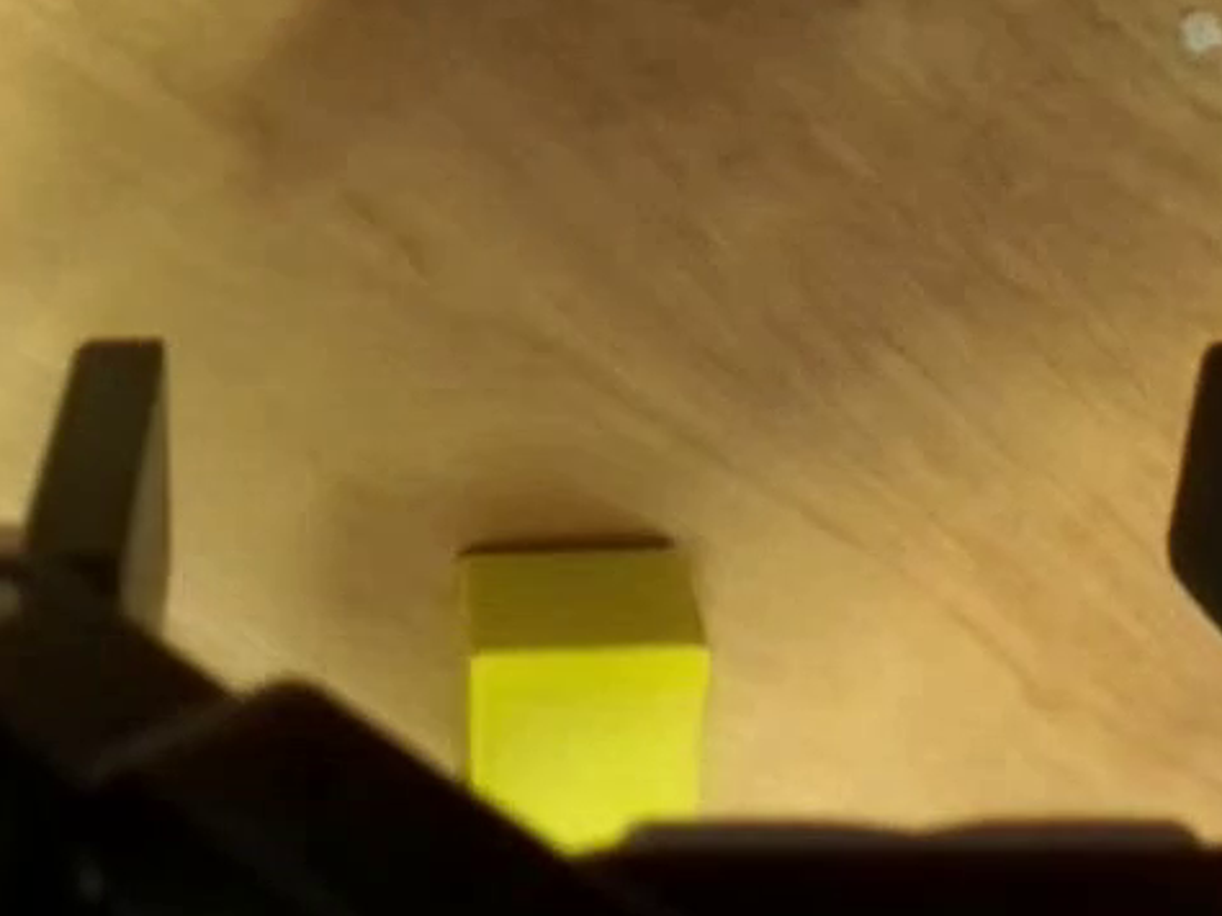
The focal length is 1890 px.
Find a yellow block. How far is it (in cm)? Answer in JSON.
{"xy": [587, 719], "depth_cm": 21.9}
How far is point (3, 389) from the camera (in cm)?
22.0
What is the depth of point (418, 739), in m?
0.248
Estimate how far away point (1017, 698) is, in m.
0.246
